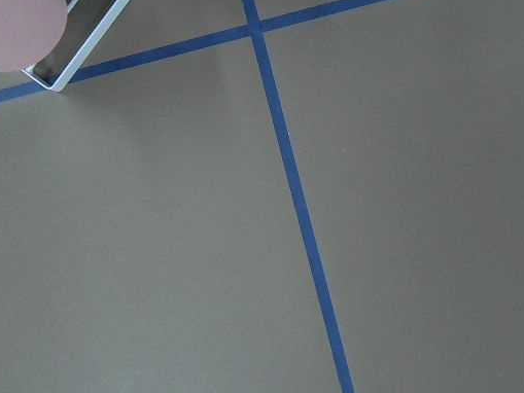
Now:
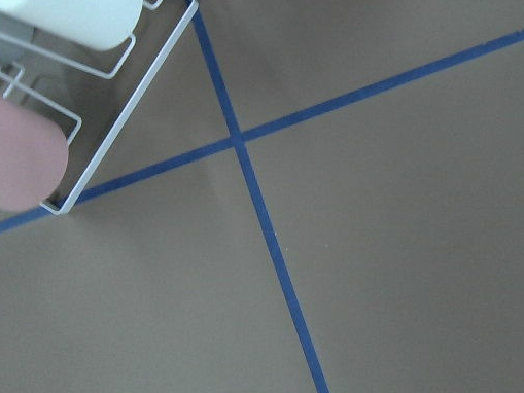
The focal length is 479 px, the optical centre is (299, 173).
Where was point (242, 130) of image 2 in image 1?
[261, 18]
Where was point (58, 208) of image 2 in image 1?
[49, 84]
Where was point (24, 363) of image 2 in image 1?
[3, 251]
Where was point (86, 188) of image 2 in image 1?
[84, 66]
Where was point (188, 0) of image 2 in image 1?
out of view
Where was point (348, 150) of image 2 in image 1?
[375, 51]
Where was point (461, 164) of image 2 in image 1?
[494, 77]
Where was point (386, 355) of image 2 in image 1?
[393, 272]
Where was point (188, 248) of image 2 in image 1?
[192, 142]
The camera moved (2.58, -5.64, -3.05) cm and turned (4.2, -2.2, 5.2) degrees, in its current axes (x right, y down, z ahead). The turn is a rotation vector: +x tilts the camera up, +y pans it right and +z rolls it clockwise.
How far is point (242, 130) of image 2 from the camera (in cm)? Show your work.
Match in image 1: (261, 18)
Lens distortion: small
With the camera's turn undone = (261, 18) rotated by (-4.2, 2.2, -5.2) degrees = (268, 59)
Parallax in y = 59 - 130 = -71 px
Pixels from centre = 59 - 173 = -114 px
Depth = (focal length * move down - pixels from centre * move ahead) / parallax = (479 * (-5.64) - (-114) * (-3.05)) / (-71) = (-2701.56 - 347.7) / (-71) = -3049.26 / (-71) = 42.9 cm
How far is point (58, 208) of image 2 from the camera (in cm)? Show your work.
Match in image 1: (49, 84)
Lens distortion: small
With the camera's turn undone = (49, 84) rotated by (-4.2, 2.2, -5.2) degrees = (69, 143)
Parallax in y = 143 - 208 = -65 px
Pixels from centre = 143 - 173 = -30 px
Depth = (focal length * move down - pixels from centre * move ahead) / parallax = (479 * (-5.64) - (-30) * (-3.05)) / (-65) = (-2701.56 - 91.5) / (-65) = -2793.06 / (-65) = 43.0 cm
